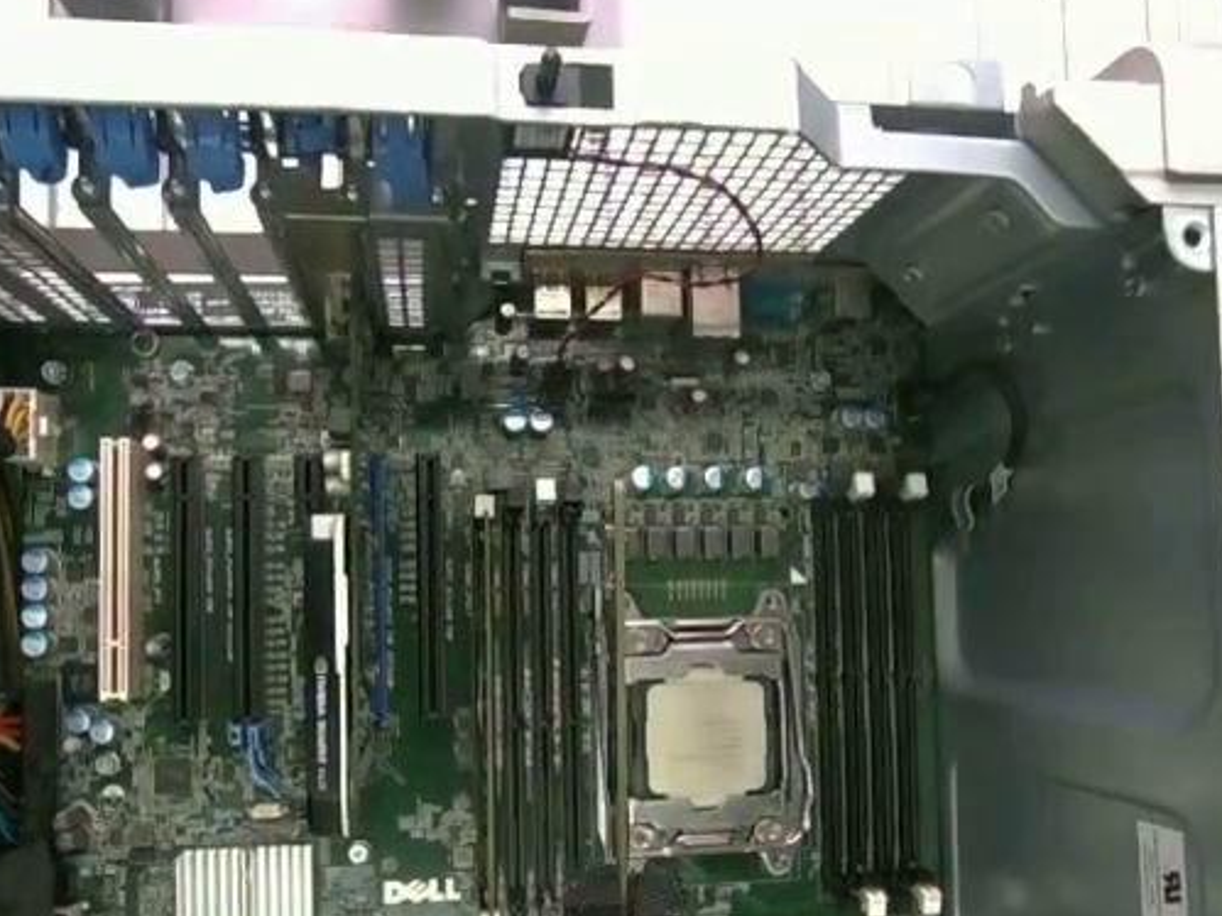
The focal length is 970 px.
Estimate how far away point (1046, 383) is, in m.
0.30
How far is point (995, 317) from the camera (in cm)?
30.6
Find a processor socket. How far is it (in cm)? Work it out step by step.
Pixel: (721, 775)
Edges: (710, 621), (723, 851)
Size in pixels = sqrt((723 - 710)^2 + (851 - 621)^2) = 230 px
Real size ≈ 8.2 cm
Distance from the camera = focal length * real size / size in pixels = 970 * 8.2 / 230 = 34.6 cm
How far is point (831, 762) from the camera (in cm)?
35.3
